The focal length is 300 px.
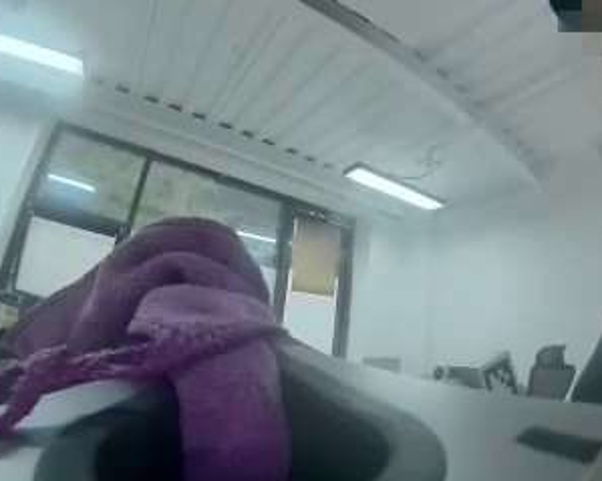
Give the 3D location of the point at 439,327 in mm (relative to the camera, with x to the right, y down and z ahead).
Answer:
(1860, 1152, 4009)

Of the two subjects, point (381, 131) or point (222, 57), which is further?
point (381, 131)

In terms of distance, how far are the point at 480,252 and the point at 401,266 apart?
3.372 feet

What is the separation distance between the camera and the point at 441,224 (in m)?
4.24

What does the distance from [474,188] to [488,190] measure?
192 mm

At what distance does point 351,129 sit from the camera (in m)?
2.63

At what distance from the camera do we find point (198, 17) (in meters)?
1.49

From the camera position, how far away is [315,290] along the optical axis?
3.63 m

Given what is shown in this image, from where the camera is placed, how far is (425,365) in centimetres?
404.9

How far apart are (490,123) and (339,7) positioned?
1677mm

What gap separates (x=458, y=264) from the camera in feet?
12.98

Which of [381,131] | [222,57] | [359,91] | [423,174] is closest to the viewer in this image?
[222,57]

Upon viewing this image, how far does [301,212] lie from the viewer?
363.2 cm

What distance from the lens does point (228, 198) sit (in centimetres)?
304.6

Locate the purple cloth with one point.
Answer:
(198,359)

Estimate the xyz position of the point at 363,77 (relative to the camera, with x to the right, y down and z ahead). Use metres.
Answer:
(0.483, -1.140, 2.012)

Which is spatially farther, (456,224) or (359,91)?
(456,224)

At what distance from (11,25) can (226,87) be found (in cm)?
175.7
